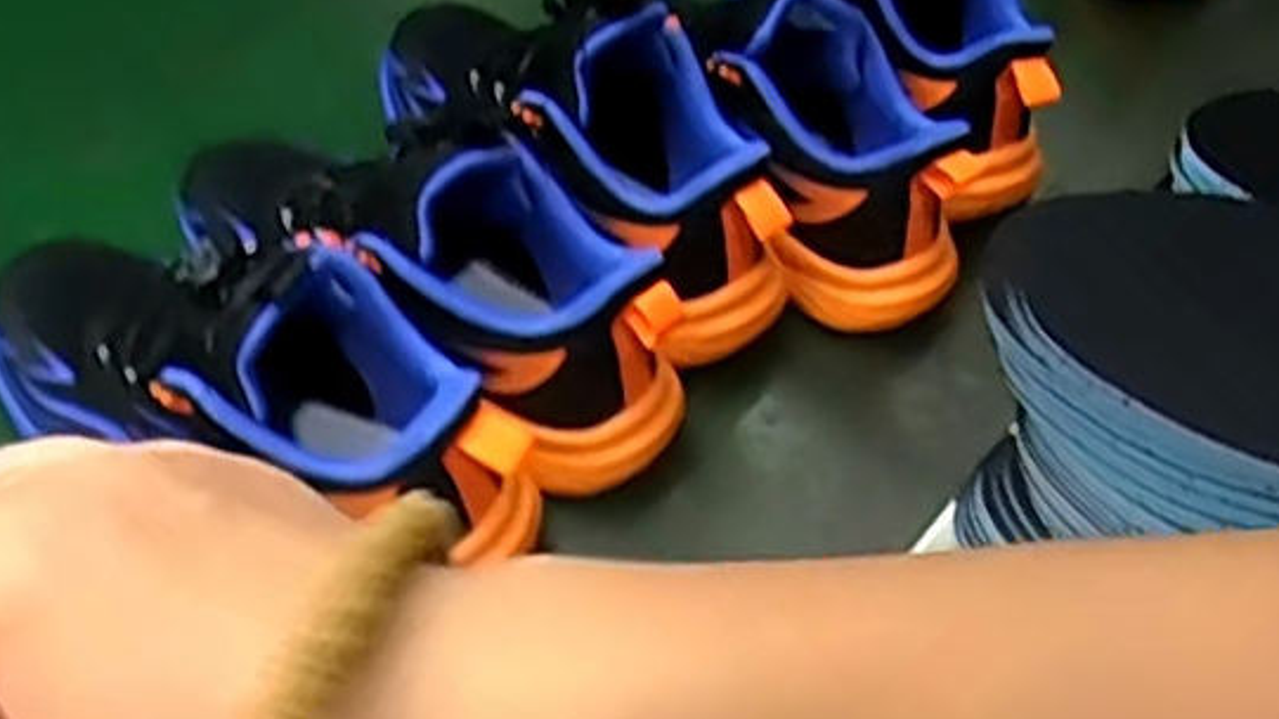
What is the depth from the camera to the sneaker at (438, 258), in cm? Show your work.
Opposite edges: (198, 150), (647, 467)
Actual size across the line of sight ~ 22.9 cm
Size in pixels = sqrt((647 - 198)**2 + (467 - 150)**2) = 550 px
Focal length ~ 1330 px
Depth = focal length * actual size / size in pixels = 1330 * 22.9 / 550 = 55.4 cm
